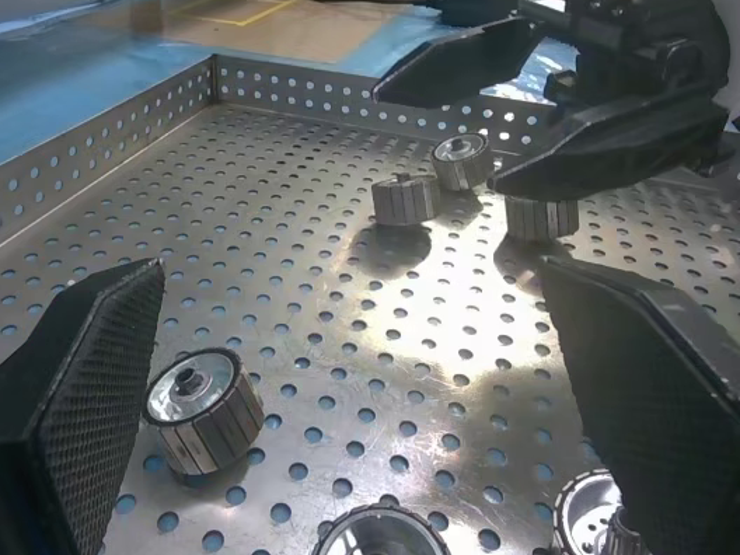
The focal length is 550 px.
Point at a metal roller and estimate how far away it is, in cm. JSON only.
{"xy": [202, 404], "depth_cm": 16.7}
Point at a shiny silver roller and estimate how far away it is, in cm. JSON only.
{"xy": [533, 222], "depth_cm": 28.2}
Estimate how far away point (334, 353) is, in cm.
22.0
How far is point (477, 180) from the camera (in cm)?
30.6
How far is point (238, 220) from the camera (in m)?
0.30
